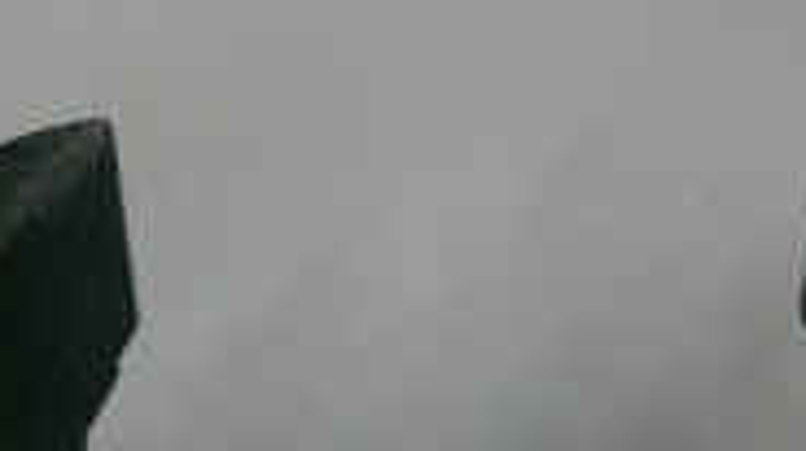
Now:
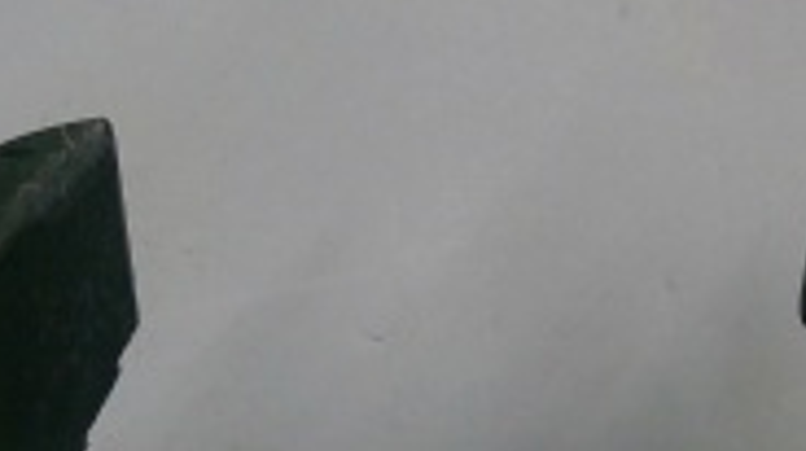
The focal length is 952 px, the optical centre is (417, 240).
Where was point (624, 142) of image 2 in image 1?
[667, 74]
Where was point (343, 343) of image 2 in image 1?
[397, 255]
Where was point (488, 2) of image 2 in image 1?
out of view
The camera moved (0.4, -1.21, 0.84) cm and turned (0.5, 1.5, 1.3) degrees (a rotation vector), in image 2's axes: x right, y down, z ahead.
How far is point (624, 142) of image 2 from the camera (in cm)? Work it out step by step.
In image 1: (667, 74)
Lens distortion: small
With the camera's turn undone = (667, 74) rotated by (-0.5, -1.5, -1.3) degrees = (636, 78)
Disparity in y = 78 - 142 = -64 px
Pixels from centre = 78 - 240 = -162 px
Depth = (focal length * move down - pixels from centre * move ahead) / disparity = (952 * (-1.21) - (-162) * 0.84) / (-64) = (-1151.92 - (-136.08)) / (-64) = -1015.84 / (-64) = 15.9 cm
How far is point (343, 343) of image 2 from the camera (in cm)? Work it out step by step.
In image 1: (397, 255)
Lens distortion: small
With the camera's turn undone = (397, 255) rotated by (-0.5, -1.5, -1.3) degrees = (372, 264)
Disparity in y = 264 - 343 = -79 px
Pixels from centre = 264 - 240 = 24 px
Depth = (focal length * move down - pixels from centre * move ahead) / disparity = (952 * (-1.21) - 24 * 0.84) / (-79) = (-1151.92 - 20.16) / (-79) = -1172.08 / (-79) = 14.8 cm
